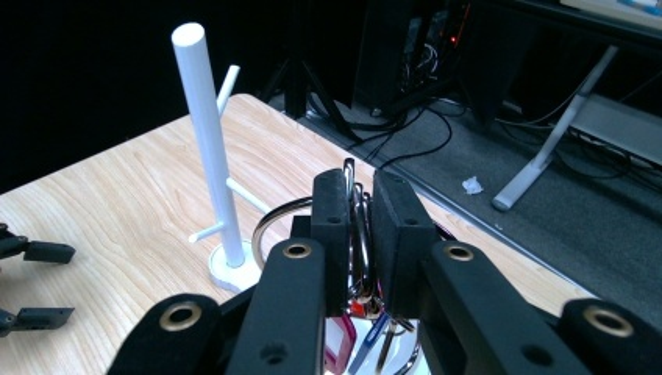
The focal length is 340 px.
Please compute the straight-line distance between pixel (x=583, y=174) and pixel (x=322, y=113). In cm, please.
122.8 cm.
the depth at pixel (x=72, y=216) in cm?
43.2 cm.
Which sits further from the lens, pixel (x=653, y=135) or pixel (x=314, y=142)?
Pixel (x=653, y=135).
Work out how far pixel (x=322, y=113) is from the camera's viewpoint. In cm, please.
168.9 cm.
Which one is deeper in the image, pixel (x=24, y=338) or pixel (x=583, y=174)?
Pixel (x=583, y=174).
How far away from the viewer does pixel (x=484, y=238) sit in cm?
43.2 cm.
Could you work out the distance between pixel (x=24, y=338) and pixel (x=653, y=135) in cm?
171.3 cm.
